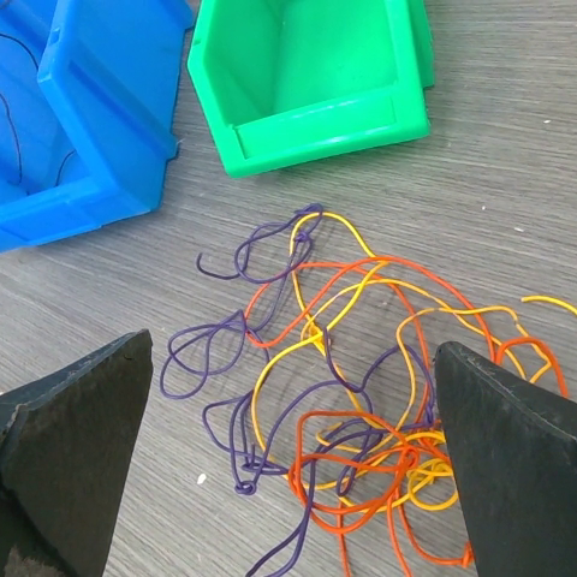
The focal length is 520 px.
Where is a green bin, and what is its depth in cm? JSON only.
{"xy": [310, 69], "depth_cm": 35.4}
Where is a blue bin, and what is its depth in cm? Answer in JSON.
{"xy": [90, 102], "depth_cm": 30.5}
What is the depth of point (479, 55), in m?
0.30
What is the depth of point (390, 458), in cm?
23.9
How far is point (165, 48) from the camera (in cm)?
40.0
